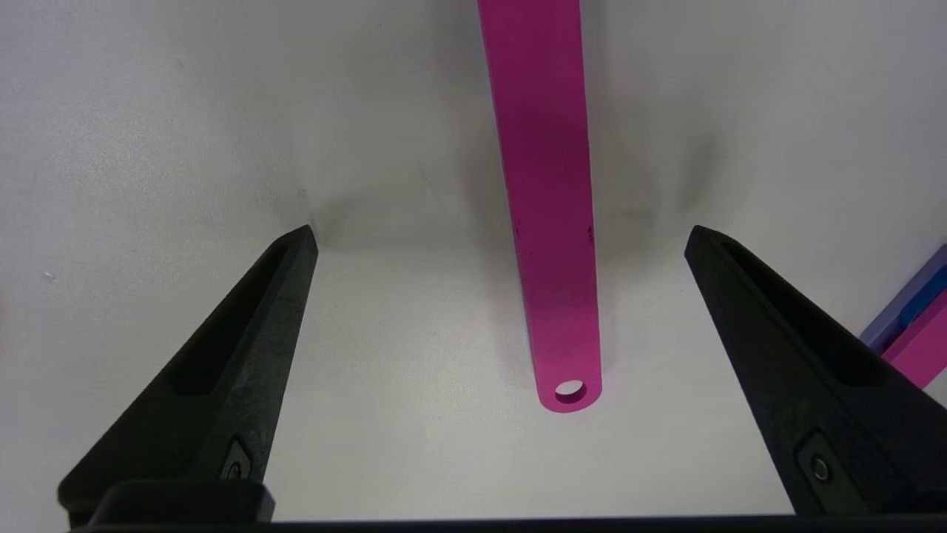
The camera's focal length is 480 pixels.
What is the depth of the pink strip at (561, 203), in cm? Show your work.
Physical size ≈ 2.0 cm
Edge pixels: (509, 207), (591, 201)
Apparent size = √((591 − 509)² + (207 − 201)²) = 82 px
Distance from the camera = focal length × physical size / apparent size = 480 × 2.0 / 82 = 11.7 cm
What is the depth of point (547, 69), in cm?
9.9
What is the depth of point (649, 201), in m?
0.13
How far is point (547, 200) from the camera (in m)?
0.11
